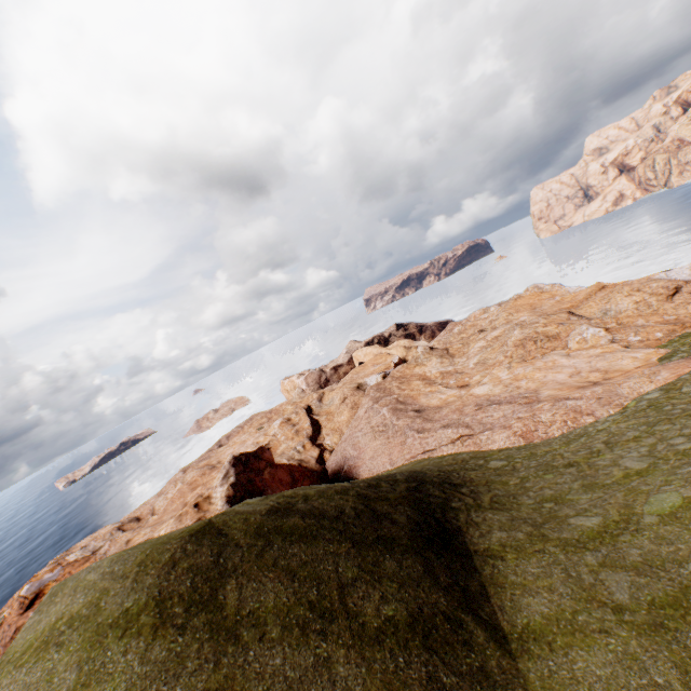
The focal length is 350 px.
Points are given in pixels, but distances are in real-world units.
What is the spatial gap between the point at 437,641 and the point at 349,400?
4383cm

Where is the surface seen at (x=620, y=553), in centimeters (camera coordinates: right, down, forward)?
(817, 618, 1027)

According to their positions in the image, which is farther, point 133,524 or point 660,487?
point 133,524

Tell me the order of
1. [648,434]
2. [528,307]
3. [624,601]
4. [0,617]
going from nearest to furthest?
1. [624,601]
2. [648,434]
3. [0,617]
4. [528,307]

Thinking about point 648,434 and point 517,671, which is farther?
point 648,434

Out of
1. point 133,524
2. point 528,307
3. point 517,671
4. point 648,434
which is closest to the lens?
point 517,671

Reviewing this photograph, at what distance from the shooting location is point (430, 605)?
9180 millimetres

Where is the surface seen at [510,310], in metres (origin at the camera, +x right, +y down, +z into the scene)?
(24.86, -5.30, 52.16)

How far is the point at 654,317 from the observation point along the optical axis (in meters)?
31.8

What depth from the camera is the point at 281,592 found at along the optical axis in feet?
30.3

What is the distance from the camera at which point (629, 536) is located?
10812 millimetres

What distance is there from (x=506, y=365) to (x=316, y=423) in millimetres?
29502

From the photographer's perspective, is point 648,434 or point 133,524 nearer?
point 648,434

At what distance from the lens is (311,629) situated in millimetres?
8344

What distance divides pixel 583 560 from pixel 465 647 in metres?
4.86

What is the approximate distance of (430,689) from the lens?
726 cm

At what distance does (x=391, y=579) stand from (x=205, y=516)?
16.0m

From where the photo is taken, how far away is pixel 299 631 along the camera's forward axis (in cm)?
832

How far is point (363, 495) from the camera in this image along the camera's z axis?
1459 centimetres

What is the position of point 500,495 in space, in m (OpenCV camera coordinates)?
(7.06, 6.82, 15.75)

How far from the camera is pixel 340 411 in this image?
5269 cm

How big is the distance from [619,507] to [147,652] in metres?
14.9

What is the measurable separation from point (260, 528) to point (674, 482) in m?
14.7
